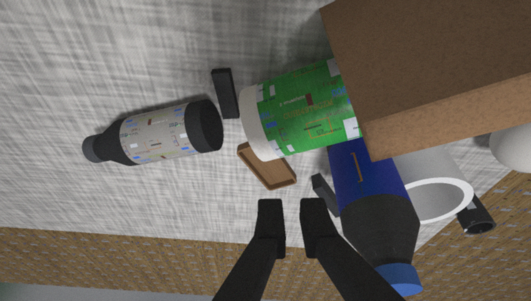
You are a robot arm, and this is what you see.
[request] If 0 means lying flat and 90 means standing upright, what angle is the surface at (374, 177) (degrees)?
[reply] about 90 deg
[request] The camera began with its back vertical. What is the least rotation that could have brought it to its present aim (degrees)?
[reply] about 45 deg
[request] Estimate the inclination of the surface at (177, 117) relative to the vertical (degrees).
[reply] about 24 deg
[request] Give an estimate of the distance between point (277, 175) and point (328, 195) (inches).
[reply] about 2.7 inches
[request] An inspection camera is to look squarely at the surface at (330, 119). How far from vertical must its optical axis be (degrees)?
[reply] about 16 deg
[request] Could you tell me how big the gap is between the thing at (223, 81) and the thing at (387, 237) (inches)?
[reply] about 4.0 inches
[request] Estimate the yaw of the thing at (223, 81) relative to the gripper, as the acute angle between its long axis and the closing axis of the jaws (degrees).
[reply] about 86 deg
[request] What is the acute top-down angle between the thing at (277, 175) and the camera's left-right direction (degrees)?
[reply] about 62 deg
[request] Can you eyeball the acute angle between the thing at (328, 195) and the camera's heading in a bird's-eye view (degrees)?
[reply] about 35 deg
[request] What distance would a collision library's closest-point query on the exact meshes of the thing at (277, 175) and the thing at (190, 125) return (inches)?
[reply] about 1.2 inches
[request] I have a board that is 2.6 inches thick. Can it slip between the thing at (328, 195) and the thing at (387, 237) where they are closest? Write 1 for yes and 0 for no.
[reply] 0
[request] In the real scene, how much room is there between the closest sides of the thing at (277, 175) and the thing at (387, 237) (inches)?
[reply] about 2.0 inches
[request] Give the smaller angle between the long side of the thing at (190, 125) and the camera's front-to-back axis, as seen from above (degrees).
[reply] about 72 deg
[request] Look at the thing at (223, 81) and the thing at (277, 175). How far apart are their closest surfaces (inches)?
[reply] about 1.4 inches
